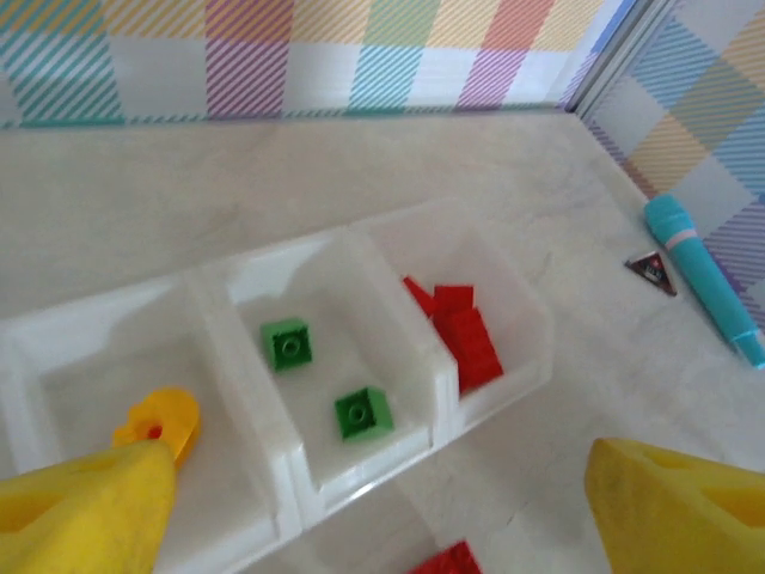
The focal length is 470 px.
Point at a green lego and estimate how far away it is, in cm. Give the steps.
Position in the image: (362, 411)
Edges: (337, 420), (388, 407)
Span in pixels = √((388 - 337)² + (420 - 407)²) = 53 px
Actual span ≈ 4.0 cm
Depth = focal length · actual span / span in pixels = 470 · 4.0 / 53 = 35.5 cm
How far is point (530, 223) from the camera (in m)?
0.569
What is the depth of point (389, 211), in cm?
51.4
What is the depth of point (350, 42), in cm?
53.4
